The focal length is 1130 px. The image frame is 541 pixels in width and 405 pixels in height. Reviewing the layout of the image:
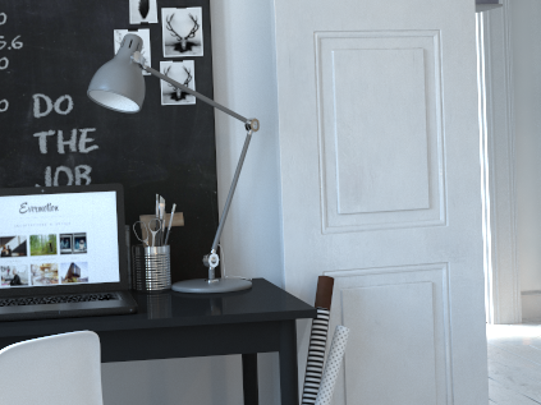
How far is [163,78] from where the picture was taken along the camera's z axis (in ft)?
10.1

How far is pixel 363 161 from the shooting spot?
3.47 m

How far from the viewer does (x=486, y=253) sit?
6936mm

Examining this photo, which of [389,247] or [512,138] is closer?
[389,247]

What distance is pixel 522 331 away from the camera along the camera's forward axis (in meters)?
6.66

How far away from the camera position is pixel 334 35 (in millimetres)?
3415

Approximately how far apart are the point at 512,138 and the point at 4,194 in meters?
4.45

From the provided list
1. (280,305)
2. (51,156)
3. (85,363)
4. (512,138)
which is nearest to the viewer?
(85,363)

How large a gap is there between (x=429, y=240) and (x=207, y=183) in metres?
0.71

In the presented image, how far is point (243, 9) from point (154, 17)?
293 mm

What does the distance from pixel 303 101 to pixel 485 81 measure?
3.67 m

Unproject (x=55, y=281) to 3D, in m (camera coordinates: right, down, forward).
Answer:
(-0.58, 0.22, 3.04)

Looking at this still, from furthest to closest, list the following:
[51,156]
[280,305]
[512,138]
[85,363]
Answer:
[512,138] > [51,156] > [280,305] > [85,363]

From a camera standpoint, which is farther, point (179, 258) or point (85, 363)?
point (179, 258)

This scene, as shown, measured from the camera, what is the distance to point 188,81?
3418 millimetres

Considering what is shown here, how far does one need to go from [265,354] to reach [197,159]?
65 centimetres

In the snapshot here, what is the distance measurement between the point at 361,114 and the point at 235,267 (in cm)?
61

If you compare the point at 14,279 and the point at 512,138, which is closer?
the point at 14,279

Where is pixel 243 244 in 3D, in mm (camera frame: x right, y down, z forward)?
(-85, 131, 3540)

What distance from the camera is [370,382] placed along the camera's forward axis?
3.50 metres

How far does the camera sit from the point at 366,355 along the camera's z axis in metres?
3.49

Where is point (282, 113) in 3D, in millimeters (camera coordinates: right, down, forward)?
(33, -265, 3362)

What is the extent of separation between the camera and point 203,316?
273 centimetres
